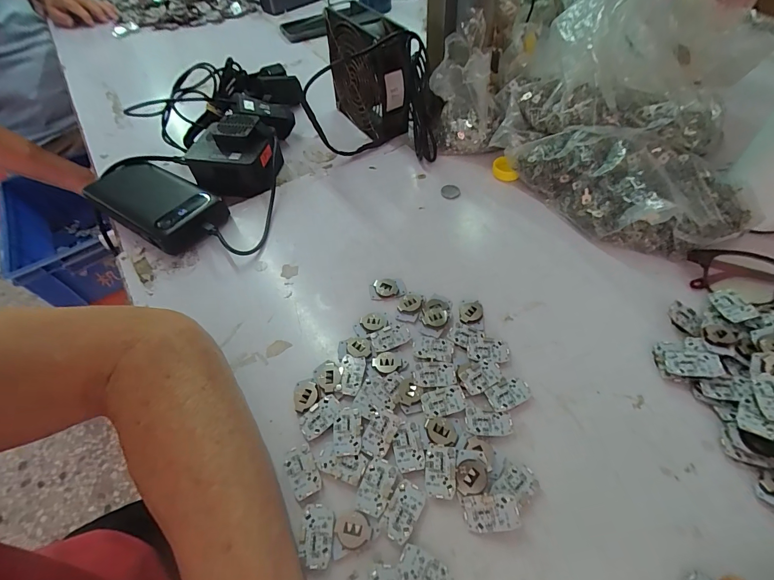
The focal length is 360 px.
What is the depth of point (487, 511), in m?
0.199
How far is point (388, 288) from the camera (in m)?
0.297
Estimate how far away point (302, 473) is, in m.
0.218
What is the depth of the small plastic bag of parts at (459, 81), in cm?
37.4
